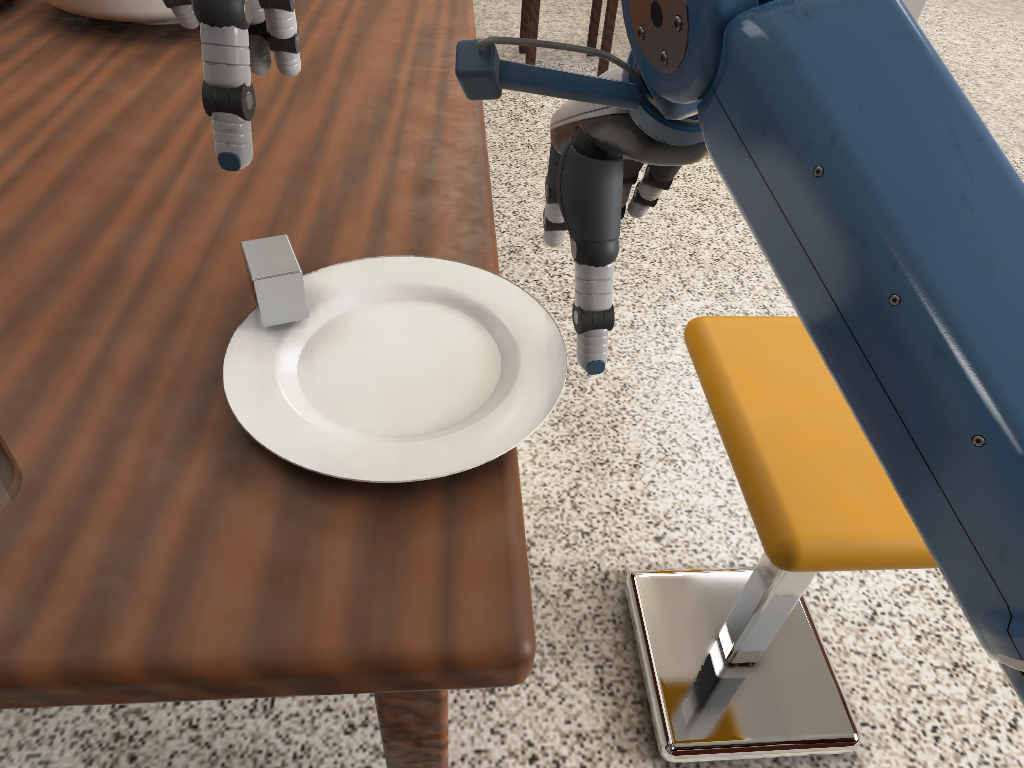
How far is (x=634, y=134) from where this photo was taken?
389 mm

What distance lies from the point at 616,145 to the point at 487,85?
0.358 feet

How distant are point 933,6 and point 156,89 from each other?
5.32 metres

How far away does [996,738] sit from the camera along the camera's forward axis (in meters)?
1.19

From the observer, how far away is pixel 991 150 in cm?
25.1

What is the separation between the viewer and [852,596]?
137.3cm

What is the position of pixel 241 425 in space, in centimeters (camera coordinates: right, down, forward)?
(-19.8, 3.0, 51.3)

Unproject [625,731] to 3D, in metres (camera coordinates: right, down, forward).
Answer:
(0.188, 0.577, 1.162)

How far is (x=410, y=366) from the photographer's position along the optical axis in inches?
23.21

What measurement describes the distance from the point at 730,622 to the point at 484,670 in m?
0.88

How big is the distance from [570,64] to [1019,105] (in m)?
2.18

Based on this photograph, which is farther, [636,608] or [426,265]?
[636,608]

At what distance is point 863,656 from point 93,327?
1.33 m

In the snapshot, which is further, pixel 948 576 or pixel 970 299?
pixel 948 576

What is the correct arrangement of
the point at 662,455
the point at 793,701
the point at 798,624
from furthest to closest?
the point at 662,455 > the point at 798,624 > the point at 793,701

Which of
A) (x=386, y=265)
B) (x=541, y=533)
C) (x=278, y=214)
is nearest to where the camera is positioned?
(x=386, y=265)

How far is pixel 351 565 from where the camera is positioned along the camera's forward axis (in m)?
0.46

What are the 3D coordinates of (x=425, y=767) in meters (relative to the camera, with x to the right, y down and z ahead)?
(-0.096, 0.425, 0.775)

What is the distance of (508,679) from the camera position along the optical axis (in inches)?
17.10

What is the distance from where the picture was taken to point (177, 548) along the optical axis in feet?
1.50

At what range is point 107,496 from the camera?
483 mm

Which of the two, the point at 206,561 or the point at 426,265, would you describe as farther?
the point at 426,265

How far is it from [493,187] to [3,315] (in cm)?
200.6
